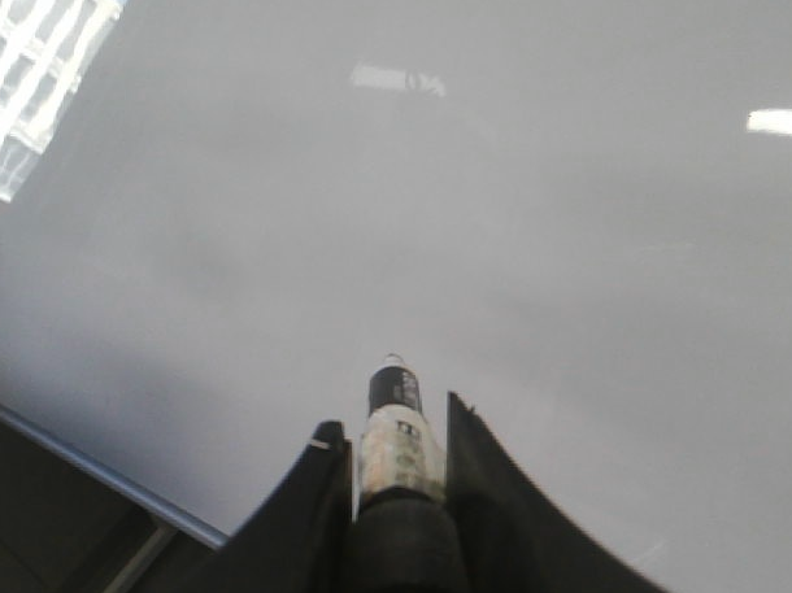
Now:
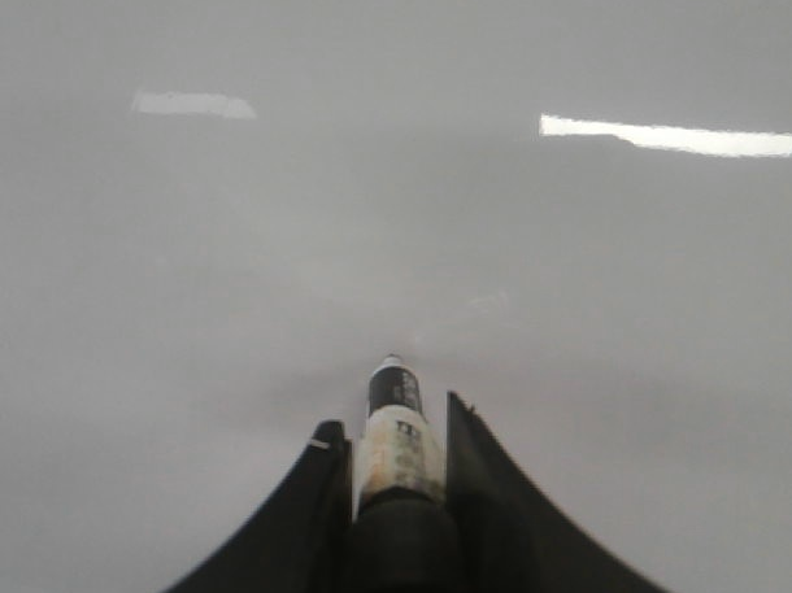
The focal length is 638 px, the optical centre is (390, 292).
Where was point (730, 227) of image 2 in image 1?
out of view
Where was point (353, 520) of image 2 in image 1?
on the gripper
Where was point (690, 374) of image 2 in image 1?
out of view
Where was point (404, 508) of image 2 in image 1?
on the gripper
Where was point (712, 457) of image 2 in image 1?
out of view
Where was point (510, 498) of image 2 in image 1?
on the gripper
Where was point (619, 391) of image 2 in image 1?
out of view
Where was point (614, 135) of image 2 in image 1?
out of view
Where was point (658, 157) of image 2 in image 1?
out of view
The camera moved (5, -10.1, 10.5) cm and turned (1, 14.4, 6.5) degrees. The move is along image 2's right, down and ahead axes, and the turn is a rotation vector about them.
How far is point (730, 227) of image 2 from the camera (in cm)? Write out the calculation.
Match in image 1: out of view, so can't triangulate
Estimated depth ≈ 18.3 cm
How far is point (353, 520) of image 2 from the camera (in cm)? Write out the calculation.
Match in image 1: it moves with the camera, so can't triangulate
Estimated depth ≈ 8.3 cm
